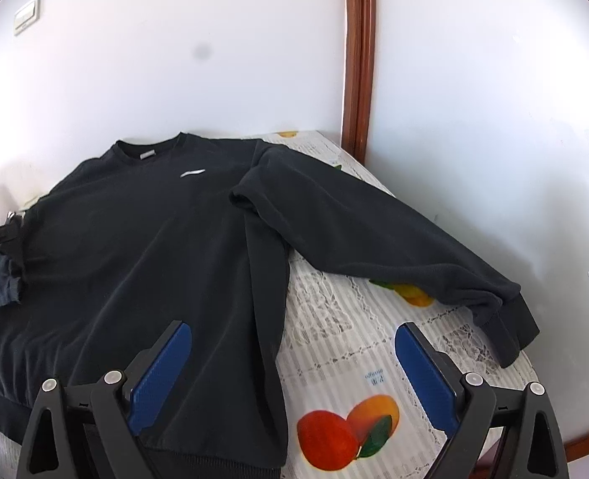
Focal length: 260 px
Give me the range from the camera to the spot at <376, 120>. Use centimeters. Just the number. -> 60.0
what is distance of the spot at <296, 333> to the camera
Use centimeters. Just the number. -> 22.6
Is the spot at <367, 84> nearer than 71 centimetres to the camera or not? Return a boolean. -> True
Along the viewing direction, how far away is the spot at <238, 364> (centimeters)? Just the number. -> 17.6
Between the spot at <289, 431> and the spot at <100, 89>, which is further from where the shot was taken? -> spot at <100, 89>
